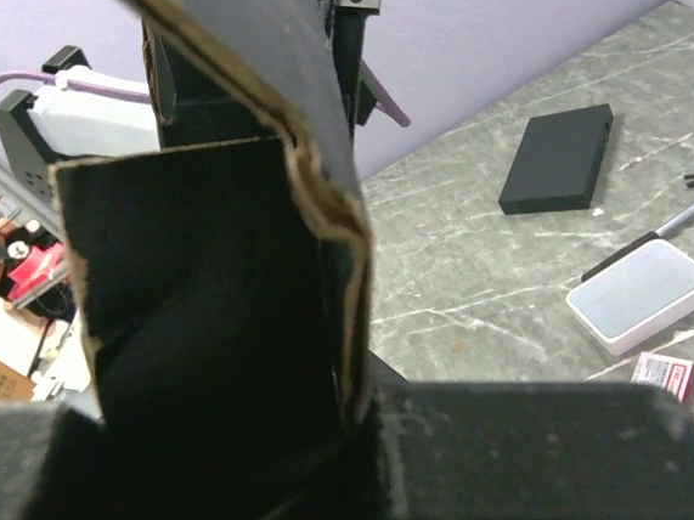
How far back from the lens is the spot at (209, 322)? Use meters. 0.069 m
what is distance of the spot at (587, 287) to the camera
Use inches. 20.2 in
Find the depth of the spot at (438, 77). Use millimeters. 833 mm
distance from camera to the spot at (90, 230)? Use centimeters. 6.4 cm
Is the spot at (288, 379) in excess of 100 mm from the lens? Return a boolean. False
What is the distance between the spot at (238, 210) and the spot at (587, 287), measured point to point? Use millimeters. 507 mm
